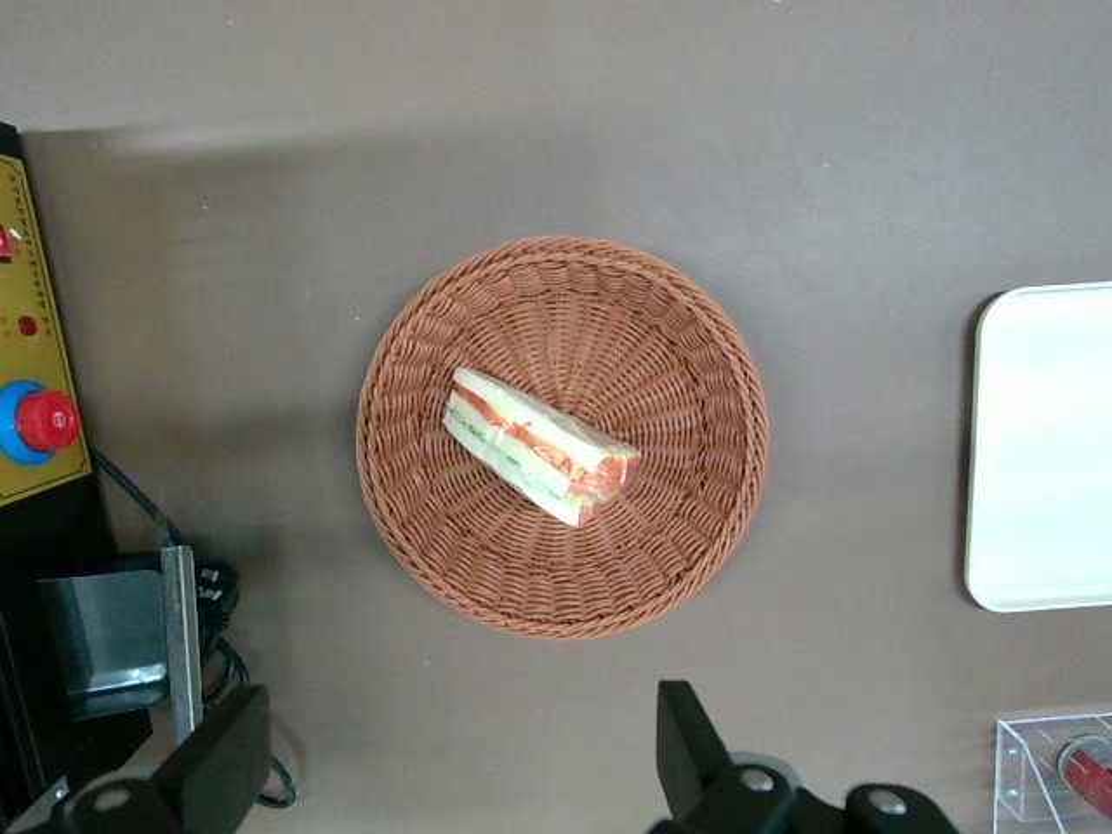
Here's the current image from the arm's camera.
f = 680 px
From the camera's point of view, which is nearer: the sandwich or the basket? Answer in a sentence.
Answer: The sandwich is nearer.
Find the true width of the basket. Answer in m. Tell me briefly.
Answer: 0.293 m, roughly.
